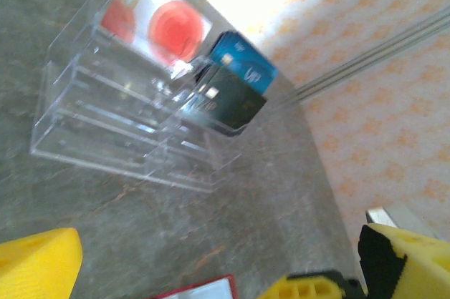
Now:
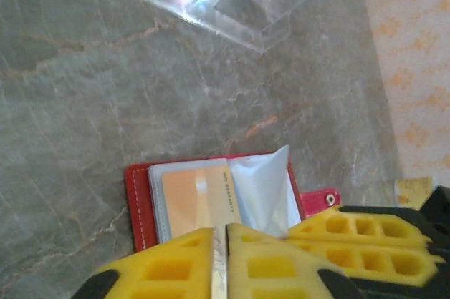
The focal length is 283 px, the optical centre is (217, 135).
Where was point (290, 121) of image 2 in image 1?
[237, 247]
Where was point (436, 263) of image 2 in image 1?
out of view
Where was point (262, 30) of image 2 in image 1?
[211, 174]
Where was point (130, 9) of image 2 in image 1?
[106, 183]
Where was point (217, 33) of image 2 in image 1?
[173, 185]
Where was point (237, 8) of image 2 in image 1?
[190, 160]
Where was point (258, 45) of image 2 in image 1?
[207, 187]
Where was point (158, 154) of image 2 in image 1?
[119, 297]
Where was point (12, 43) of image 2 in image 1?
[23, 228]
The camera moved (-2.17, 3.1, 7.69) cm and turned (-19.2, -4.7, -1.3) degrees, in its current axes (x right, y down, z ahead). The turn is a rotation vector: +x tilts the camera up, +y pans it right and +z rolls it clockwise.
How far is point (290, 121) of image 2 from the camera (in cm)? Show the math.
Match in image 1: (237, 247)
Lens distortion: small
Corrected for the turn = (237, 247) rotated by (19.2, 4.7, 1.3) degrees = (257, 148)
Parallax in x = 257 − 290 = -33 px
Pixels from centre = 257 − 217 = 40 px
Depth = (focal length × move right − pixels from centre × move ahead) ÷ parallax = (283 × (-2.17) − 40 × 7.69) ÷ (-33) = (-614.11 − 307.6) ÷ (-33) = -921.71 ÷ (-33) = 27.9 cm
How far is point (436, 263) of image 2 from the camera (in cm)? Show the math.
Match in image 1: out of view, so can't triangulate
Depth ≈ 11.1 cm
